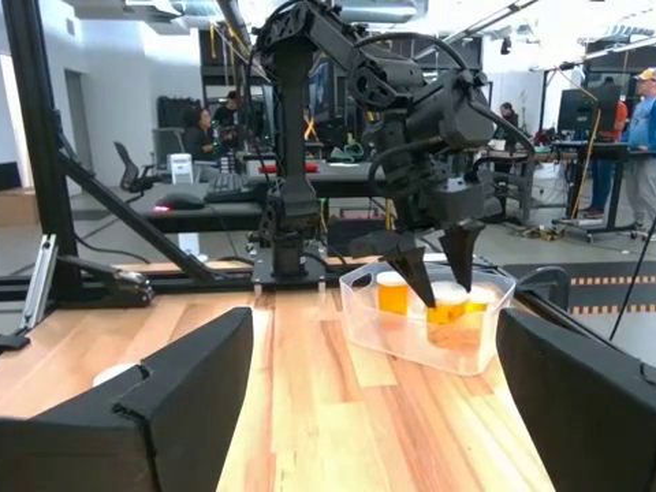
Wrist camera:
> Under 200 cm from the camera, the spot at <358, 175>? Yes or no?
yes
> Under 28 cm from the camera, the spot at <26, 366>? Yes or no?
no
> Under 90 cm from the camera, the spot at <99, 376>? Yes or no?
yes
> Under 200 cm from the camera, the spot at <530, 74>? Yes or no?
no
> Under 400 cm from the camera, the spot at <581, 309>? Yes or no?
yes
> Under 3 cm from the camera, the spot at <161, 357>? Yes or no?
no
